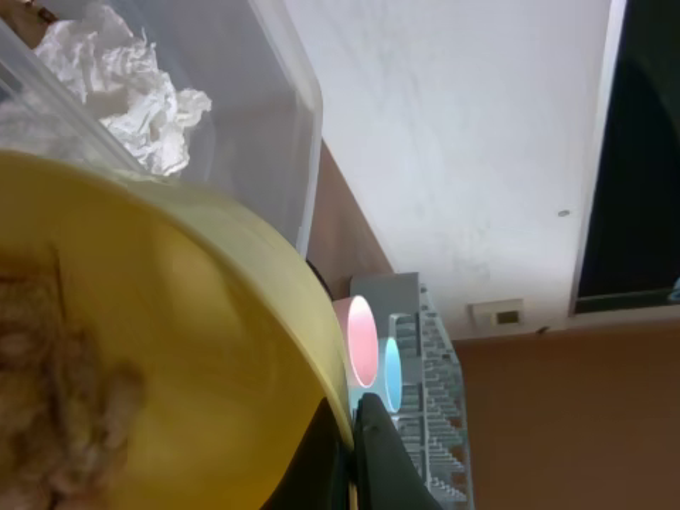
| measured depth of the surface at column 369, row 361 | 0.412 metres |
| depth to the surface at column 305, row 37 | 0.519 metres |
| nearest pick (the surface at column 527, row 109, the surface at column 499, row 417) | The surface at column 527, row 109 |
| the surface at column 578, row 475 range from camera | 1.033 metres |
| distance from camera to the surface at column 267, row 180 | 0.307 metres |
| the surface at column 646, row 310 camera depth | 1.120 metres |
| direct distance the surface at column 578, row 475–the surface at column 305, row 37 | 1.087 metres |
